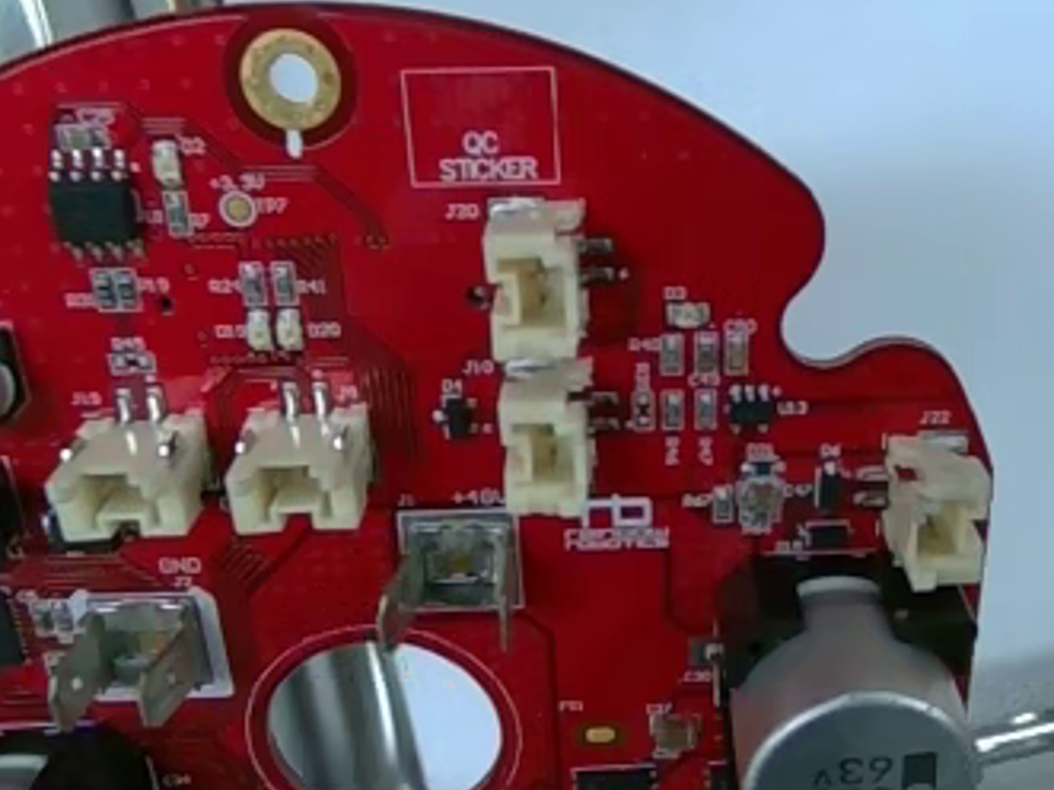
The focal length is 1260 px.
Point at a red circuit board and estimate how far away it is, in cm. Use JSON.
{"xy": [377, 227], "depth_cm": 9.2}
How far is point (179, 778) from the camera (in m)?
0.110
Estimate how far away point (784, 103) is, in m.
0.189
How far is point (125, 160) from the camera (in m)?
0.089
